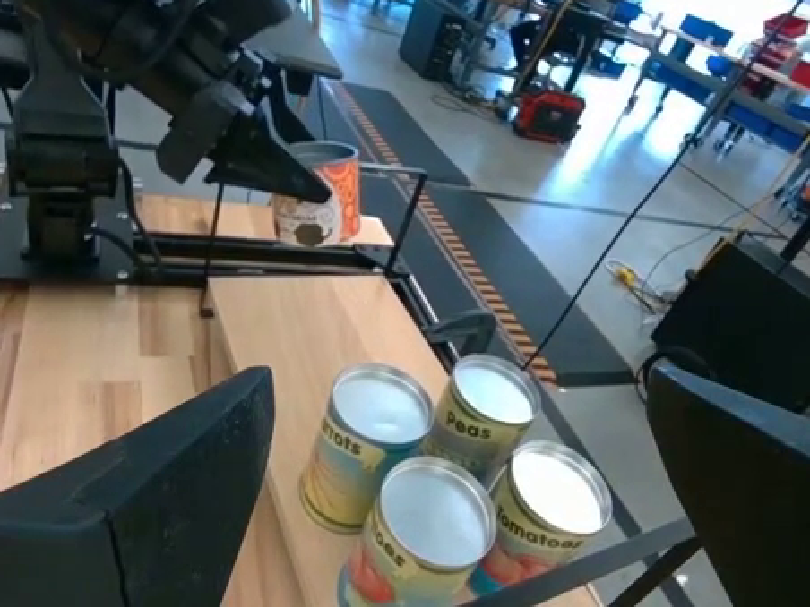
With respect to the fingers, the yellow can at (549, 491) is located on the right.
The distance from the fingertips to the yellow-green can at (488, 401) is 30.8 cm.
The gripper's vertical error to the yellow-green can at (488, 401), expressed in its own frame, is 16.3 cm down.
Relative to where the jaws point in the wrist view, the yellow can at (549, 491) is 18.8 cm down.
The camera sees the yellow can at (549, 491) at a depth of 35.9 cm.
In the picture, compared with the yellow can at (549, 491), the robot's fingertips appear higher.
